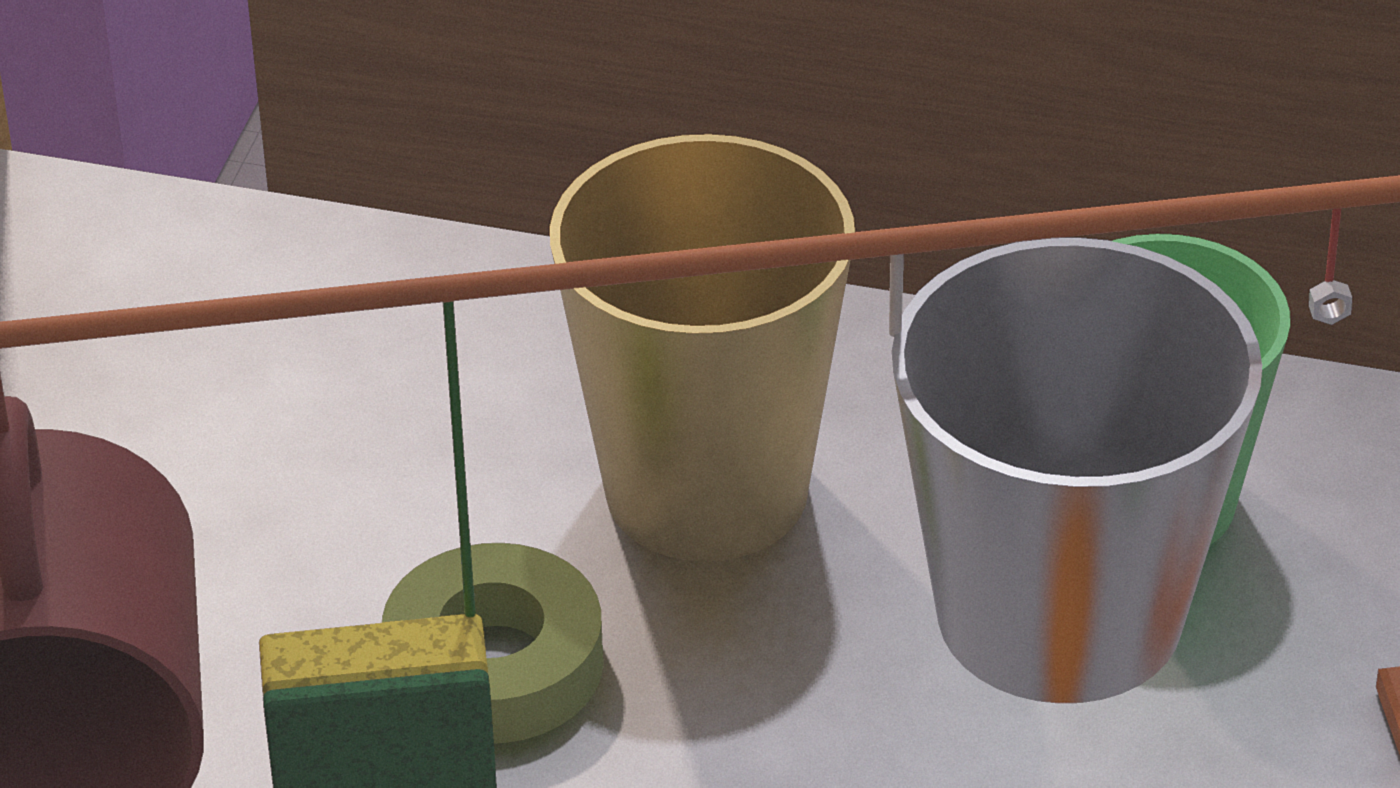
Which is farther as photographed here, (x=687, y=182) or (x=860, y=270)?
(x=860, y=270)

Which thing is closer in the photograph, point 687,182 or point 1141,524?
point 1141,524

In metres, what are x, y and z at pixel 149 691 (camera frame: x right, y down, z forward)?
(-0.144, 0.078, 1.139)

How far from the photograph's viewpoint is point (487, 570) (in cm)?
133.4

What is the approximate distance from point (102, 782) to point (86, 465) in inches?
3.26

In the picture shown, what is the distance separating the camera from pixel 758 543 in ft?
4.47

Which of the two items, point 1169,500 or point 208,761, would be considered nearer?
point 1169,500

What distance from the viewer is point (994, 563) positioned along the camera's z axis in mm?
1073

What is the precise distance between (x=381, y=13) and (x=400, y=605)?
0.54 meters

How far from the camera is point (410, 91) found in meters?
1.84

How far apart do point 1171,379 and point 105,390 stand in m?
0.44

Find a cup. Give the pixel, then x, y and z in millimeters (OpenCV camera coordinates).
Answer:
(703, 394), at (1, 0, 1301)

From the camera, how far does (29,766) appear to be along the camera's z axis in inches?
44.54

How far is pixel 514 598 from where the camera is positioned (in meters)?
1.33

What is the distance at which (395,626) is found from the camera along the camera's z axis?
1.12 meters

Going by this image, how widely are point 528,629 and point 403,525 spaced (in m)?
0.06

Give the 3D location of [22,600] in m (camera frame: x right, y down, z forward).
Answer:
(-0.166, 0.050, 1.066)

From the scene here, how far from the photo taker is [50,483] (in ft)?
3.62

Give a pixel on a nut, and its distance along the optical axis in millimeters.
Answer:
(1333, 309), 1095 millimeters
